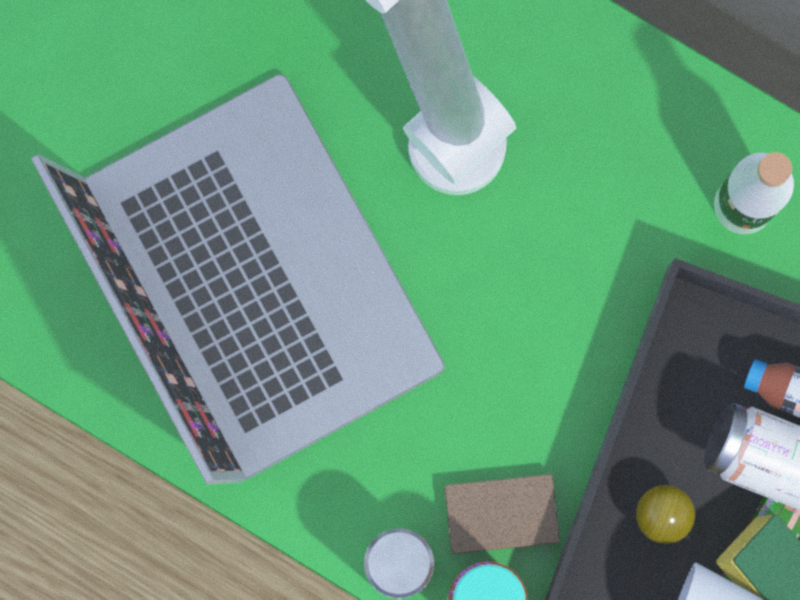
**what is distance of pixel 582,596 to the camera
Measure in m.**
about 2.72 meters

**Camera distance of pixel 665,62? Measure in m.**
about 2.78 meters

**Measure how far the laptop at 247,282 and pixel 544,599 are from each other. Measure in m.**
about 0.43 meters

